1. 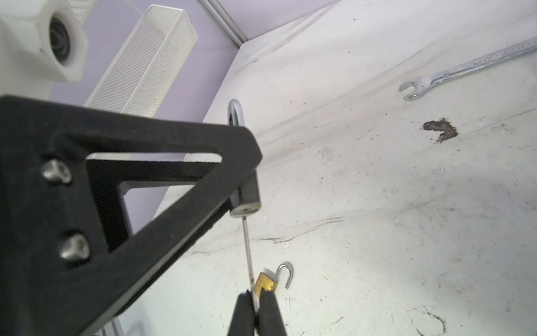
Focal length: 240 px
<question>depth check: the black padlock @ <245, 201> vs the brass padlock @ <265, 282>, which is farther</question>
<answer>The brass padlock</answer>
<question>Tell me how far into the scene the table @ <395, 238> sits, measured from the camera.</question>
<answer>0.232 m</answer>
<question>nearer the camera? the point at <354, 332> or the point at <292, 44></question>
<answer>The point at <354, 332></answer>
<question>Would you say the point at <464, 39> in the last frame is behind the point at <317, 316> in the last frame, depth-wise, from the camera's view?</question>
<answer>Yes</answer>
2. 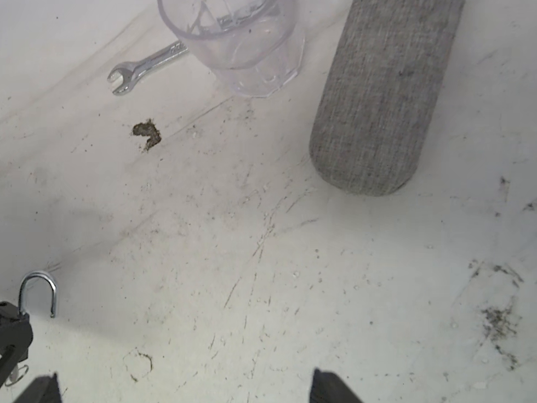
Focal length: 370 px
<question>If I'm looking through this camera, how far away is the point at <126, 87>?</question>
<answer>0.308 m</answer>
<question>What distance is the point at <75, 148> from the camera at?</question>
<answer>0.313 m</answer>
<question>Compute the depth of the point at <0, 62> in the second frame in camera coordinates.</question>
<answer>0.367 m</answer>
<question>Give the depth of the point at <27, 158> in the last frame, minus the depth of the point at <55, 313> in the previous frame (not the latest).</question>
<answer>0.276 m</answer>
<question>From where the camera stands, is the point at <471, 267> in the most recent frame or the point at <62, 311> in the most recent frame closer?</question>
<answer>The point at <471, 267> in the most recent frame</answer>
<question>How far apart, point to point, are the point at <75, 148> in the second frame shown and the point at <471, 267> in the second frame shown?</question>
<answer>0.306 m</answer>
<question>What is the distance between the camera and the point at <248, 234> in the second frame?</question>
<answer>0.260 m</answer>
